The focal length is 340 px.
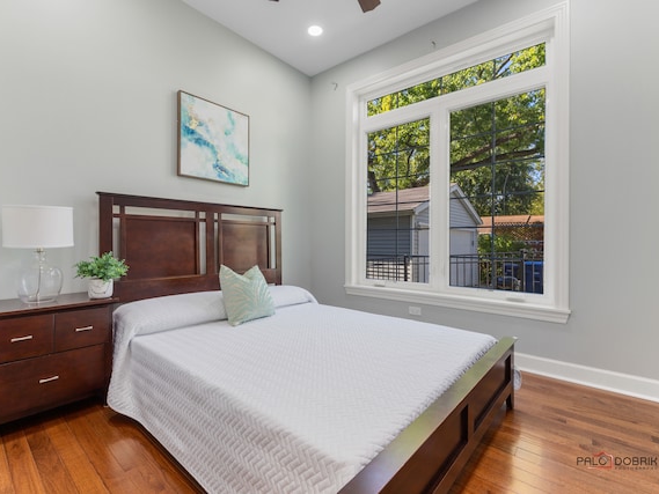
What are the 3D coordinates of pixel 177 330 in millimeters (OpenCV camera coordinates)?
(-984, 539, 2140)

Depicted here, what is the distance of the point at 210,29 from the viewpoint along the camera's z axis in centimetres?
312

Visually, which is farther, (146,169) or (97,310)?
(146,169)

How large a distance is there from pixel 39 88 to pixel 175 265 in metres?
1.50

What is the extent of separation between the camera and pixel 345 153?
3881mm

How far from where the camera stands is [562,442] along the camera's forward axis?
1.81 meters

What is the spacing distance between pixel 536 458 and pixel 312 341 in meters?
1.23

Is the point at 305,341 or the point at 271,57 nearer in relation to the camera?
the point at 305,341

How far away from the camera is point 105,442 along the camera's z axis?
1.73m

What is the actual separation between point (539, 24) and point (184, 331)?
3493 mm

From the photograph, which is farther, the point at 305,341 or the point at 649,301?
the point at 649,301

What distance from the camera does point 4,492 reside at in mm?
1363

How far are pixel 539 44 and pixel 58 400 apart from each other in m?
4.24

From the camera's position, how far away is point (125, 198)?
8.11 ft

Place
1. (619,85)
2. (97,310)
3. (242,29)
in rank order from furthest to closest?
(242,29)
(619,85)
(97,310)

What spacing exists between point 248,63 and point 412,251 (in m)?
2.59

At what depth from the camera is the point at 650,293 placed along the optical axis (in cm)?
233

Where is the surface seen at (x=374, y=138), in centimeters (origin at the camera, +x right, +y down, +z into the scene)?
(50, -123, 383)

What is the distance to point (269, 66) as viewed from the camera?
3685 millimetres

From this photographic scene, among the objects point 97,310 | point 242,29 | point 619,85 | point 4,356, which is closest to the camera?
point 4,356

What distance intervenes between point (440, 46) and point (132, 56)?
2687mm

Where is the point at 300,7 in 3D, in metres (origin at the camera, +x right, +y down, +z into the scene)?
(-0.26, -2.13, 2.99)

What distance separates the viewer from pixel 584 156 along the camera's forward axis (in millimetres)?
2535
